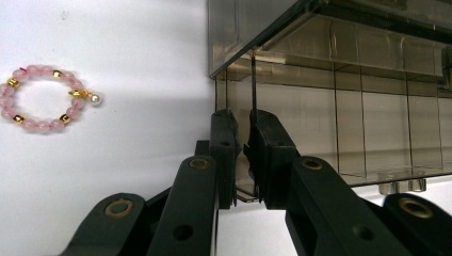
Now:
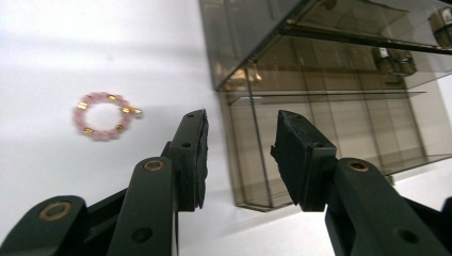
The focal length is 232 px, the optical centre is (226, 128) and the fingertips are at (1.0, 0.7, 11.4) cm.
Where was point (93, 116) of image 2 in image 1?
[27, 99]
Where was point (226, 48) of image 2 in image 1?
[227, 27]
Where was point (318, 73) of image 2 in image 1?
[353, 69]
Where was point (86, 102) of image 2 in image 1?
[18, 77]
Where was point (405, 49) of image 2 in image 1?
out of view
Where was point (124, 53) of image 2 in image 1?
[86, 11]
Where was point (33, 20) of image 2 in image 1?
out of view
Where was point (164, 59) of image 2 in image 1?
[145, 26]
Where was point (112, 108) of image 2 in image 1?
[57, 89]
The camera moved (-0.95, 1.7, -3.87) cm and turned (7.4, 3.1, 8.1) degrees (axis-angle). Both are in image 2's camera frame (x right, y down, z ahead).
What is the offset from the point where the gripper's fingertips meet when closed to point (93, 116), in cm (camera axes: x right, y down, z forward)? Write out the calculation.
In image 1: (27, 99)
Lens distortion: small
With the camera's turn undone = (27, 99) rotated by (-7.4, -3.1, -8.1) degrees = (4, 159)
Parallax in x = 4 - 93 = -89 px
Pixels from centre = 4 - 226 = -222 px
Depth = (focal length · move right - pixels from centre · move ahead) / parallax = (232 · (-0.95) - (-222) · (-3.87)) / (-89) = (-220.4 - 859.14) / (-89) = -1079.54 / (-89) = 12.1 cm
Right of the camera = (x - centre x) · depth / focal length = (93 - 226) · 12.1 / 232 = -6.9 cm
Down from the camera = (y - centre y) · depth / focal length = (116 - 128) · 12.1 / 232 = -0.6 cm
Offset = (right, down, depth) - fingertips = (-6.9, -0.6, 12.1) - (1.0, 0.7, 11.4) = (-7.9, -1.3, 0.7) cm
Between the fingers? no
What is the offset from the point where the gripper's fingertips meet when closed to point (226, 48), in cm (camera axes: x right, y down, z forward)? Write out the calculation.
In image 1: (227, 27)
Lens distortion: small
With the camera's turn undone = (227, 27) rotated by (-7.4, -3.1, -8.1) degrees = (203, 62)
Parallax in x = 203 - 226 = -23 px
Pixels from centre = 203 - 226 = -23 px
Depth = (focal length · move right - pixels from centre · move ahead) / parallax = (232 · (-0.95) - (-23) · (-3.87)) / (-23) = (-220.4 - 89.01) / (-23) = -309.41 / (-23) = 13.5 cm
Right of the camera = (x - centre x) · depth / focal length = (226 - 226) · 13.5 / 232 = 0.0 cm
Down from the camera = (y - centre y) · depth / focal length = (48 - 128) · 13.5 / 232 = -4.7 cm
Offset = (right, down, depth) - fingertips = (0.0, -4.7, 13.5) - (1.0, 0.7, 11.4) = (-1.0, -5.4, 2.1) cm
Between the fingers? no
